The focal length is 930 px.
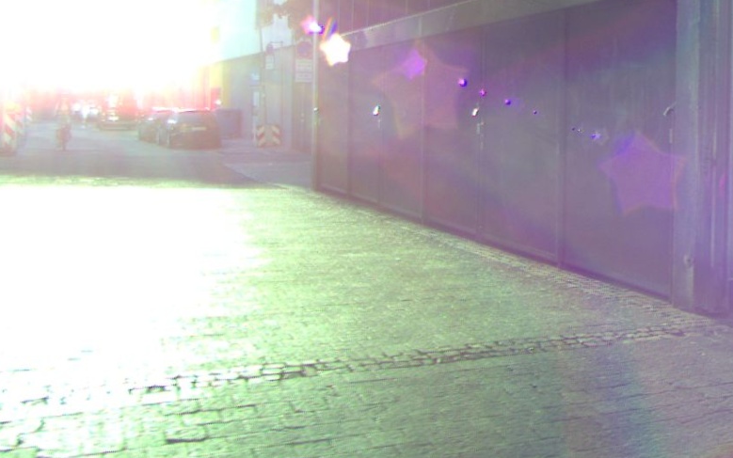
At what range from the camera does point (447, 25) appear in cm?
1069

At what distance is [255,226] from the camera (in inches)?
449

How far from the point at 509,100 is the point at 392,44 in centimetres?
395

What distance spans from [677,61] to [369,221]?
20.1 feet

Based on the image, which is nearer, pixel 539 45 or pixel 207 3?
pixel 539 45

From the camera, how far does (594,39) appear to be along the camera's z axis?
298 inches

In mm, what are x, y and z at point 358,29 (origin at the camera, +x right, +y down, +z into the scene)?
(-112, -2912, 14213)

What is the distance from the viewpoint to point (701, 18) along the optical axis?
19.6 feet

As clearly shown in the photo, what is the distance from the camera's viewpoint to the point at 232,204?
544 inches

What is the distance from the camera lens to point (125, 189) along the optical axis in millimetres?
15766

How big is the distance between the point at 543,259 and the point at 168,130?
28171mm

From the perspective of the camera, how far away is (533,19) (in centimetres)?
860

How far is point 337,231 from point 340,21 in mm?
5981

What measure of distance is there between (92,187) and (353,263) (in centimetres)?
892

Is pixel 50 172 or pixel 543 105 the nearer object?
pixel 543 105

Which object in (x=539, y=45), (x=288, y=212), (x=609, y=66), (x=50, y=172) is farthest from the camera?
(x=50, y=172)

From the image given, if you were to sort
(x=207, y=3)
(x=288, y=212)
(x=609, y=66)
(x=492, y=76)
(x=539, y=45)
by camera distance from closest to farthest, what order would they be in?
(x=609, y=66), (x=539, y=45), (x=492, y=76), (x=288, y=212), (x=207, y=3)

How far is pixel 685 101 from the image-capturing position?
6187 millimetres

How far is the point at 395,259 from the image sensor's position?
872cm

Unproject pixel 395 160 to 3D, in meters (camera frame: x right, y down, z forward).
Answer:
(0.41, -0.90, 12.82)

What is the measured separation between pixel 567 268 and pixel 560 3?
2.27 metres

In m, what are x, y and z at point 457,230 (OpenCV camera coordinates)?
(1.06, 0.03, 10.75)

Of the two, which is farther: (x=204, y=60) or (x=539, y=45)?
(x=204, y=60)
